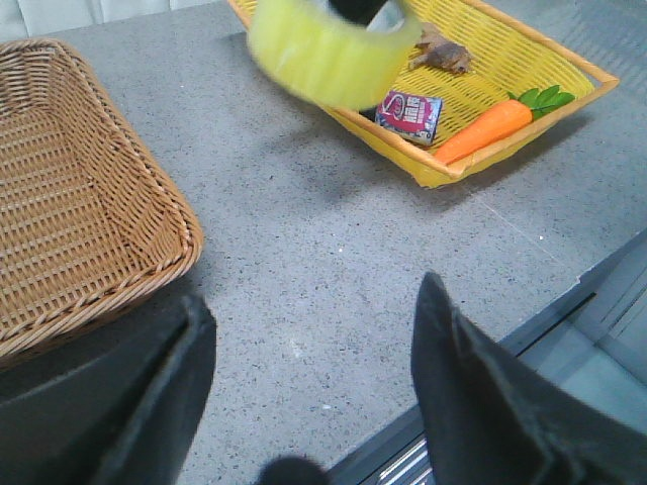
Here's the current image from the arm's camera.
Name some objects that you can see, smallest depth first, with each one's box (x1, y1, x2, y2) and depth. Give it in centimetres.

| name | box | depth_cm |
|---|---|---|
| yellow tape roll | [248, 0, 421, 110] | 29.8 |
| brown wicker basket | [0, 39, 203, 367] | 39.8 |
| orange toy carrot | [434, 86, 575, 165] | 49.6 |
| yellow basket | [321, 0, 619, 187] | 60.8 |
| brown toy animal | [409, 22, 472, 74] | 61.9 |

